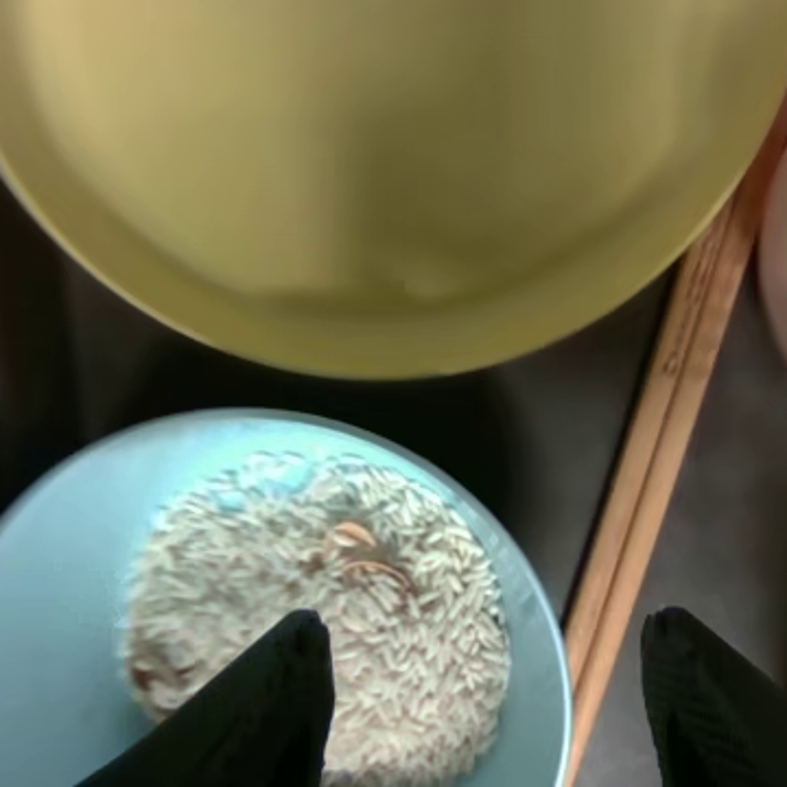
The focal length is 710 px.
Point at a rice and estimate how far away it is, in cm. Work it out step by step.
Position in the image: (248, 558)
Edges: (146, 548), (505, 680)
Size in pixels = sqrt((505 - 146)^2 + (680 - 548)^2) = 382 px
True size ≈ 9.6 cm
Distance = focal length * true size / size in pixels = 710 * 9.6 / 382 = 17.8 cm
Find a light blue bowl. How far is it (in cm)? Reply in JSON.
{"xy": [40, 713], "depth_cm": 15.1}
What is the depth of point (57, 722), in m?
0.154
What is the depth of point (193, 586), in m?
0.179
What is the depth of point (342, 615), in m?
0.172
